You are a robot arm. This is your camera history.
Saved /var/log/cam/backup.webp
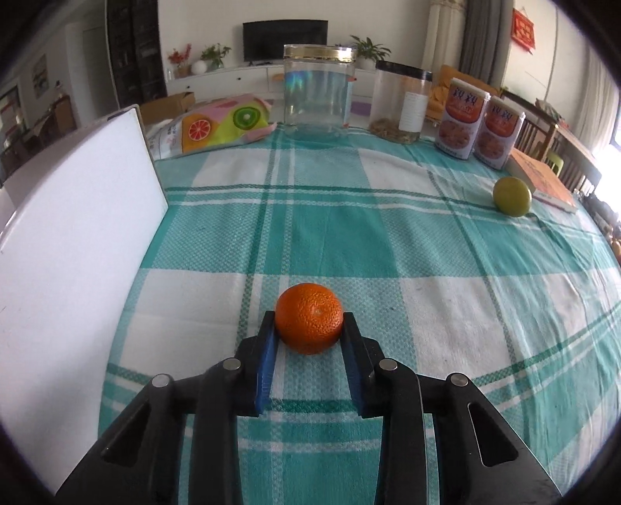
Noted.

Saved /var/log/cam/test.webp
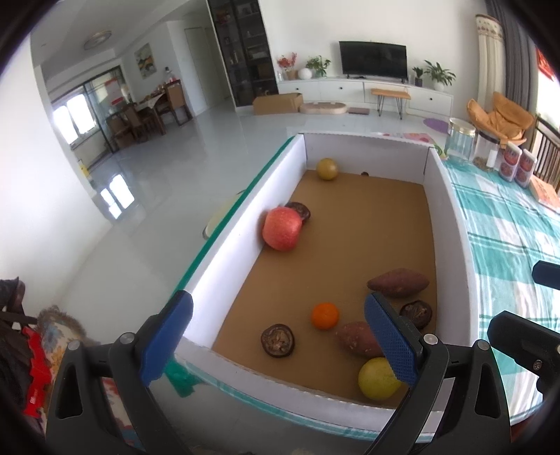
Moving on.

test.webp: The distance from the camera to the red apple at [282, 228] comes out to 311 mm.
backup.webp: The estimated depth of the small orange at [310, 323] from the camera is 98 mm.
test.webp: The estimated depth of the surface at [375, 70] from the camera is 1927 mm.
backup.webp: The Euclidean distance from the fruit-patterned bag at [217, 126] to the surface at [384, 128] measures 226 mm.
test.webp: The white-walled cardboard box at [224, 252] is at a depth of 257 mm.
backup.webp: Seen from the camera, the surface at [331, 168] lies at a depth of 233 mm.
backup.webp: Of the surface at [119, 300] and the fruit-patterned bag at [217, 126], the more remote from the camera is the fruit-patterned bag at [217, 126].
